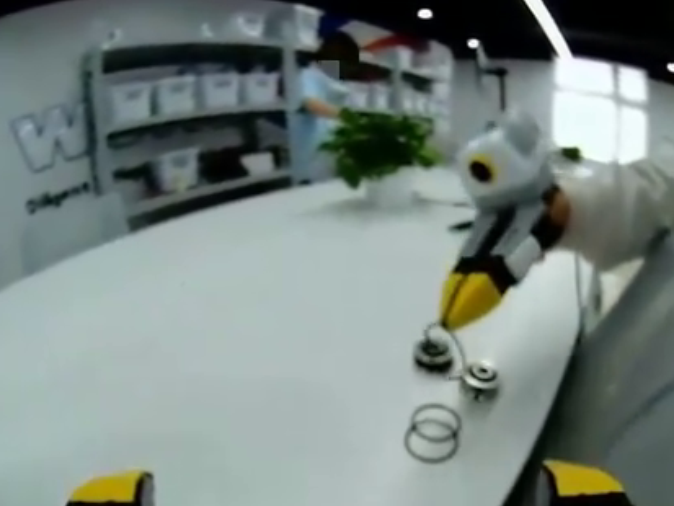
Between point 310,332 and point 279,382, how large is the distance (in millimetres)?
95

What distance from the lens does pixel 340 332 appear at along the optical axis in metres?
0.406

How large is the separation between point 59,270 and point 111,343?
0.598 m

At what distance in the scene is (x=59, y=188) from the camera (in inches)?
74.59

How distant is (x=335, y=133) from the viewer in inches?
37.99

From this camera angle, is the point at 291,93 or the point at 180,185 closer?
the point at 180,185

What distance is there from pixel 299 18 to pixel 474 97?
10.717 ft

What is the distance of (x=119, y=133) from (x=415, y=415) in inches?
95.95

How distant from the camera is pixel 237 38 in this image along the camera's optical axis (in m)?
2.064

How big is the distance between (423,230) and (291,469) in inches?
25.63

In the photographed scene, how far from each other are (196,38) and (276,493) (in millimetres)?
2521

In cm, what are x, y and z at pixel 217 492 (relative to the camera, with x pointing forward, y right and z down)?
(20.1, -9.1, 17.3)

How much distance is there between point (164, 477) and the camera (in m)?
0.209

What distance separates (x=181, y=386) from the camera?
31.9 centimetres

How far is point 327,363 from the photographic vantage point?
1.151ft

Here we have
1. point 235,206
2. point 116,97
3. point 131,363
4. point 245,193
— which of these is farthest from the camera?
point 245,193

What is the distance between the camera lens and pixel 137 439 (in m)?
0.245

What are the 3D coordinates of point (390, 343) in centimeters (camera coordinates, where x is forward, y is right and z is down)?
(38.0, 6.1, 10.2)

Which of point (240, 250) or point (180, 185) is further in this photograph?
point (180, 185)

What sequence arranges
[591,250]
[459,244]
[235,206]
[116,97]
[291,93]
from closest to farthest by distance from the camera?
[591,250]
[459,244]
[235,206]
[116,97]
[291,93]

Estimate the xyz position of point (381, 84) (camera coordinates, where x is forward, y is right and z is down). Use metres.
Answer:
(3.500, 0.469, -1.883)

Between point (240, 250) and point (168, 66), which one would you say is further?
point (168, 66)

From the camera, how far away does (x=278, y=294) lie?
1.683 feet
